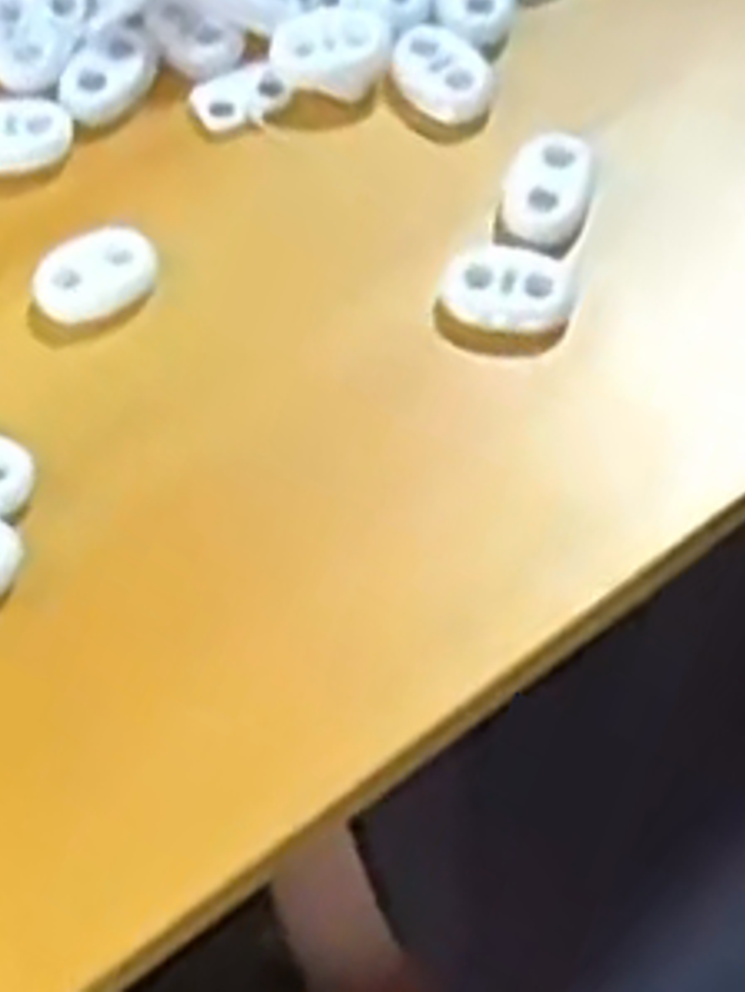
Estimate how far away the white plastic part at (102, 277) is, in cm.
34.1
